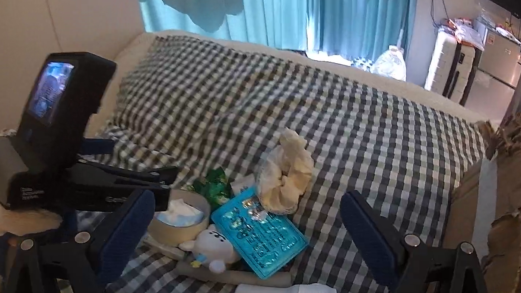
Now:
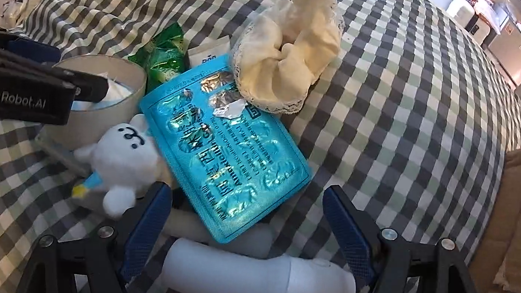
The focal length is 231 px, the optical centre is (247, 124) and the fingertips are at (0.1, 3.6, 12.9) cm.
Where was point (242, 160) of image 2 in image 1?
[269, 239]
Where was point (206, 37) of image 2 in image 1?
[238, 173]
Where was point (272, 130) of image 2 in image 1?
[282, 223]
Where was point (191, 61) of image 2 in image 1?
[233, 189]
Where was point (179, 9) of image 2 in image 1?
[217, 153]
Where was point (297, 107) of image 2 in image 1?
[293, 209]
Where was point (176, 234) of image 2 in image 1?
[237, 283]
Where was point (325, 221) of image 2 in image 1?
[318, 265]
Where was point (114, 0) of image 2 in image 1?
[166, 143]
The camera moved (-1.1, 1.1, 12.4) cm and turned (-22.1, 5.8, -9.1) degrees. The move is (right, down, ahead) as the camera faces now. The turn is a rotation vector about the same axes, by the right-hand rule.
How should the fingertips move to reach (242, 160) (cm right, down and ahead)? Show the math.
Same point in image 1: (269, 239)
Lens distortion: too large to triangulate
Depth: about 11.4 cm
Right of the camera = (x - centre x) * depth / focal length = (242 - 247) * 11.4 / 231 = -0.2 cm
Down from the camera = (y - centre y) * depth / focal length = (160 - 124) * 11.4 / 231 = 1.8 cm
Offset = (right, down, depth) - fingertips = (-0.2, 1.8, 11.4) - (0.1, 3.6, 12.9) = (-0.3, -1.8, -1.5) cm
Between the fingers? no
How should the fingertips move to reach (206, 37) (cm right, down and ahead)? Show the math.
Same point in image 1: (238, 173)
Lens distortion: too large to triangulate
Depth: about 16.3 cm
Right of the camera: about -3.1 cm
Down from the camera: about -6.5 cm
Offset = (right, down, depth) - fingertips = (-3.1, -6.5, 16.3) - (0.1, 3.6, 12.9) = (-3.2, -10.1, 3.4) cm
Between the fingers? no
